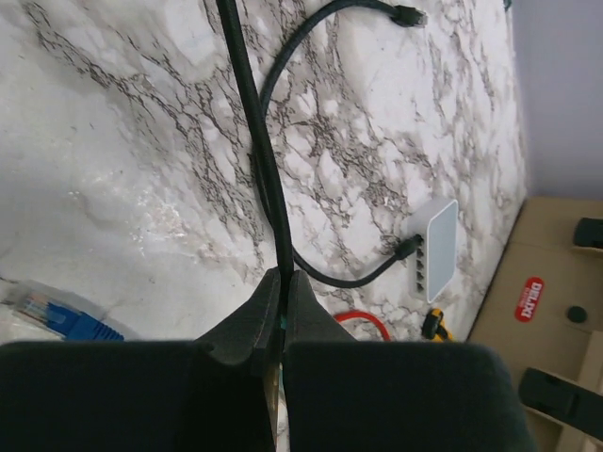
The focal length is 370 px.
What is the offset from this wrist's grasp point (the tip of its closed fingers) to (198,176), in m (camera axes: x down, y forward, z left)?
(-0.048, 0.047, 0.050)

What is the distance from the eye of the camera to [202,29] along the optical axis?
0.180 m

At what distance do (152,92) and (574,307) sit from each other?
2.031ft

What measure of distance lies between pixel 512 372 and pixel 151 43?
1.976 ft

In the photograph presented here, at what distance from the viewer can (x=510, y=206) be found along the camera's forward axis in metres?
0.630

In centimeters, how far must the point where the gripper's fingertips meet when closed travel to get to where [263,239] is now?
9.3

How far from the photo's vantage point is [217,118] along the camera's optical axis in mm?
197

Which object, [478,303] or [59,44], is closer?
[59,44]

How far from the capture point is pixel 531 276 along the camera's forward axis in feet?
1.957

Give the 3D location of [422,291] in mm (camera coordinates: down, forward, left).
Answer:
(66, 398, -127)

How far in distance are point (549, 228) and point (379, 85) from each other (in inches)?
19.56

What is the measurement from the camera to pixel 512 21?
0.470m

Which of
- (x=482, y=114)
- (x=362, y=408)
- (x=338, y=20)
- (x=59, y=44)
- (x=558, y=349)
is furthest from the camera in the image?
(x=558, y=349)

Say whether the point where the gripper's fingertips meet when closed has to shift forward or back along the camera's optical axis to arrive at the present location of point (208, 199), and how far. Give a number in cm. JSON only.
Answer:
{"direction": "forward", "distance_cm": 5.4}

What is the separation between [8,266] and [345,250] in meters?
0.221

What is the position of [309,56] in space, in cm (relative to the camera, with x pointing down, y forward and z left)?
(-11.1, 23.3, -0.3)

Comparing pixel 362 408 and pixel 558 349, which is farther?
pixel 558 349

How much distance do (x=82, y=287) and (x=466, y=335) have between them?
592 millimetres

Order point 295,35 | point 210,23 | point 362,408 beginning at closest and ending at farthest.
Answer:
1. point 362,408
2. point 210,23
3. point 295,35

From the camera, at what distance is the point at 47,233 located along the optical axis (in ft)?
0.499

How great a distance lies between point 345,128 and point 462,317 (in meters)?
0.419

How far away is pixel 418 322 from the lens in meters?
0.451

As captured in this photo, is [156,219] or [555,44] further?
[555,44]

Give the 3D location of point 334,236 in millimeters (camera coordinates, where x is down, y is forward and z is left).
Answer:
(5, 292, -23)

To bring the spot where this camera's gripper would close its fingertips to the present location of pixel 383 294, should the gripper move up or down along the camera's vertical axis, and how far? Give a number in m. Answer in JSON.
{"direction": "down", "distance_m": 0.045}

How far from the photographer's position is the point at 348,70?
0.262 m

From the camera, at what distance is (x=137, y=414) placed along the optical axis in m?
0.030
